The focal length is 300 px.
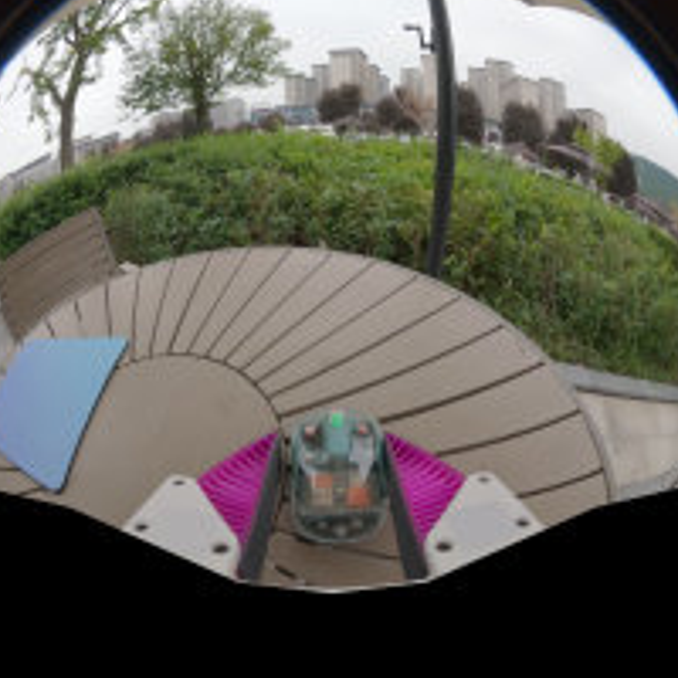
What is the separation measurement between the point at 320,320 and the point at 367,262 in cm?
16.4

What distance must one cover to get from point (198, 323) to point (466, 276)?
4.774 ft

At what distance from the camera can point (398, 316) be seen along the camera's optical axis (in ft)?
1.09

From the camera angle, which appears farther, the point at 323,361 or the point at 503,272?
the point at 503,272

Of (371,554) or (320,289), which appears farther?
(320,289)

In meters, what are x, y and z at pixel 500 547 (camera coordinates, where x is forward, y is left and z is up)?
(0.060, -0.048, -0.063)

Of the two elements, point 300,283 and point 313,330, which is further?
point 300,283

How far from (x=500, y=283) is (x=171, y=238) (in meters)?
2.27

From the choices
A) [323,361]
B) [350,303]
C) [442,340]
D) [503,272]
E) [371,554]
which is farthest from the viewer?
[503,272]

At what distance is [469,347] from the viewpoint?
0.956ft

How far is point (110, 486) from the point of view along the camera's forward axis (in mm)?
153

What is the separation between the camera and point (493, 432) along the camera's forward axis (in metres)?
0.21

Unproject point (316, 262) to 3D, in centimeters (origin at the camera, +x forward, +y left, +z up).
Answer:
(44.2, 3.3, 11.6)

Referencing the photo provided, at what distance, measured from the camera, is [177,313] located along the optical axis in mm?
335

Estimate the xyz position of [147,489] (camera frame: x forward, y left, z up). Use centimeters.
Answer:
(16.1, 13.9, -11.3)

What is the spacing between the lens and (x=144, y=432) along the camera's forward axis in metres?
0.20

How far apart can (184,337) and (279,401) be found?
0.480 feet

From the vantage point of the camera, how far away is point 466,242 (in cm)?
140.1

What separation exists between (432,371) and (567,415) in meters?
0.15

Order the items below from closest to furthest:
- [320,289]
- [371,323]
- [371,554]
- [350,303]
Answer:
[371,554]
[371,323]
[350,303]
[320,289]

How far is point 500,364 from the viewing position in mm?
271

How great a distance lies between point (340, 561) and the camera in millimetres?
140

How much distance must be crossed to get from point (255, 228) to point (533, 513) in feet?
6.18
